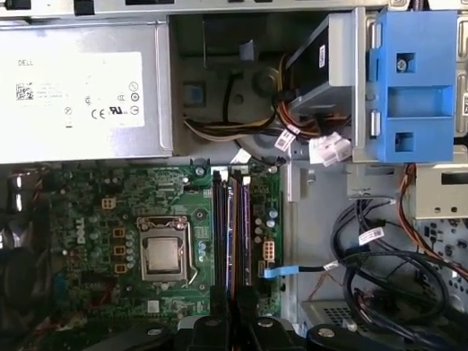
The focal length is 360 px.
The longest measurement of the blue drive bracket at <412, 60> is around 8.1 cm.
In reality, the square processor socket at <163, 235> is 4.9 cm wide.
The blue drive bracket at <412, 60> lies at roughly 19.4 cm from the camera.
